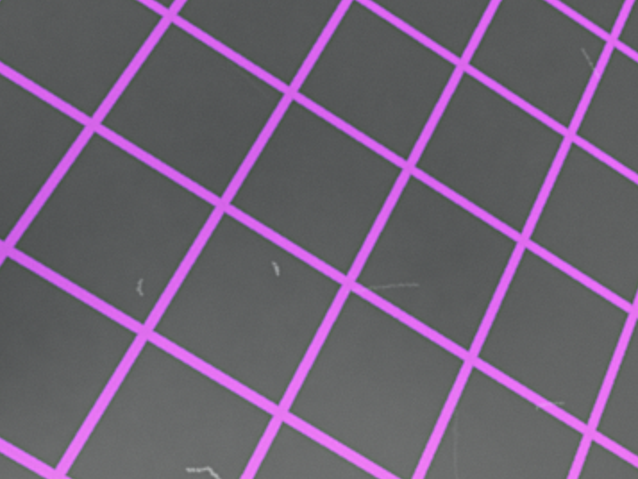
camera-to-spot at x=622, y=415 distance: 252 mm
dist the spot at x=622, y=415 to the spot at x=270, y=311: 112 mm
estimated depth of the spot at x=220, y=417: 214 mm
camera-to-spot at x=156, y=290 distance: 217 mm
